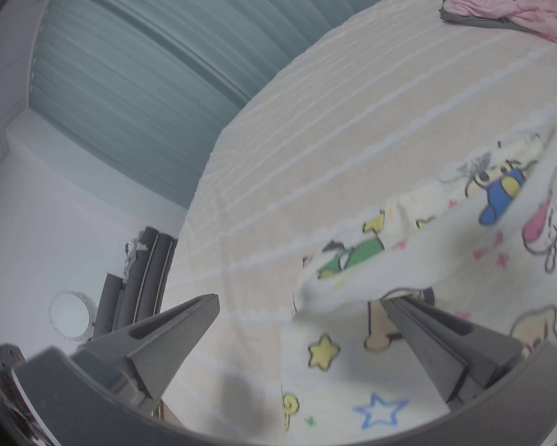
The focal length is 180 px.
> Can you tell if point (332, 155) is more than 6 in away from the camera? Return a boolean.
true
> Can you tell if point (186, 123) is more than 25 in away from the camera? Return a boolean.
true
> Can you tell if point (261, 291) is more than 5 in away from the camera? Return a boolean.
true
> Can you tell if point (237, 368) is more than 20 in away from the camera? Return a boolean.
false
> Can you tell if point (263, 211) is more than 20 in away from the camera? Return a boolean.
false
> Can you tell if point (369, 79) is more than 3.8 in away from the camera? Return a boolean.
true
